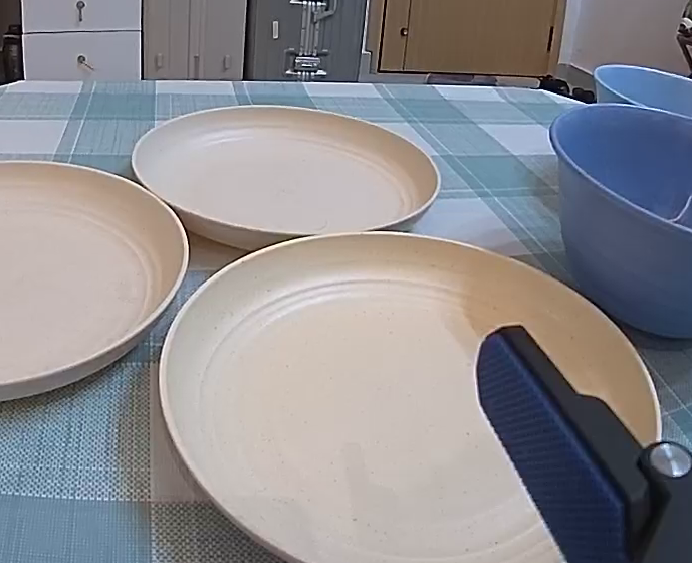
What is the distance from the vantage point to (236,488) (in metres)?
0.217

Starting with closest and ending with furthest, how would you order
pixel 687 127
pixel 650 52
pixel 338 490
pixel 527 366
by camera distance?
pixel 527 366, pixel 338 490, pixel 687 127, pixel 650 52

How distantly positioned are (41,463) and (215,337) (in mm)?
101

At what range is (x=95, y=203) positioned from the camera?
38.7 cm

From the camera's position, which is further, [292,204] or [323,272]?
[292,204]

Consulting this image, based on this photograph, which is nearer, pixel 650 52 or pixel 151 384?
pixel 151 384

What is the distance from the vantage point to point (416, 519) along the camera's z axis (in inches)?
8.69

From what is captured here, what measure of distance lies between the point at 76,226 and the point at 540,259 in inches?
12.65

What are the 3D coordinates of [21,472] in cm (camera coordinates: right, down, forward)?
(-13.0, 8.7, 22.7)

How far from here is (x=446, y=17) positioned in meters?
2.901

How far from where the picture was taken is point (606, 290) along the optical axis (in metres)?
0.354

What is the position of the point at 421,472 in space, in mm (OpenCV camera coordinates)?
(33, 78, 242)

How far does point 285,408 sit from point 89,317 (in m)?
0.125

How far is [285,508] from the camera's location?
21.4 centimetres

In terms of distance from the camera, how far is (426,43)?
9.674 feet

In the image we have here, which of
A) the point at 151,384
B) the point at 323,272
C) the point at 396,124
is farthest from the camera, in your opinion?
the point at 396,124

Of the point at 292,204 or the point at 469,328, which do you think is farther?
the point at 292,204

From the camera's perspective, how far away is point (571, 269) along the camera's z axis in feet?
1.282

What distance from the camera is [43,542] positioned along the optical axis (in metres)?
0.204

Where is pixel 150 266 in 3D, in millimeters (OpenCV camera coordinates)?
(-116, -7, 354)

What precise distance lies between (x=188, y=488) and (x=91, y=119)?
1.472ft

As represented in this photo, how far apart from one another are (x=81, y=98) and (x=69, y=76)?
61.04 inches

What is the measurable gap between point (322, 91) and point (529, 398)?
67.7 centimetres
